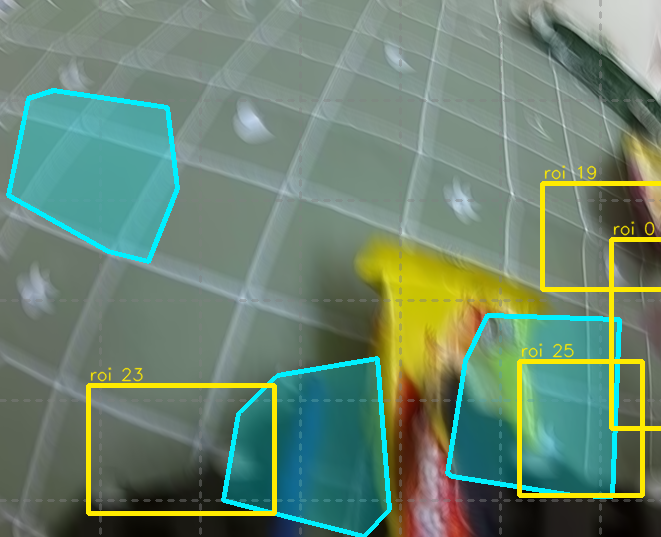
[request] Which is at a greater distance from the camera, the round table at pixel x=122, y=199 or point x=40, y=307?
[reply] The round table at pixel x=122, y=199.
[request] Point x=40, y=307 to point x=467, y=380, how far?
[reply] About 14.2 centimeters.
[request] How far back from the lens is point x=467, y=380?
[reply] About 11.9 centimeters.
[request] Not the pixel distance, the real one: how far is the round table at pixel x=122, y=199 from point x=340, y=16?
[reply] About 18.0 centimeters.
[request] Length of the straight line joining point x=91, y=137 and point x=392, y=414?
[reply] About 15.8 centimeters.
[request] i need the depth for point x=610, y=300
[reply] About 18.2 centimeters.
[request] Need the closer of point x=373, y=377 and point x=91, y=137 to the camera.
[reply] Point x=373, y=377.
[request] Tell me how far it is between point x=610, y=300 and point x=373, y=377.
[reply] About 14.3 centimeters.
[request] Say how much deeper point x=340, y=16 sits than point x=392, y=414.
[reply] About 12.7 centimeters.
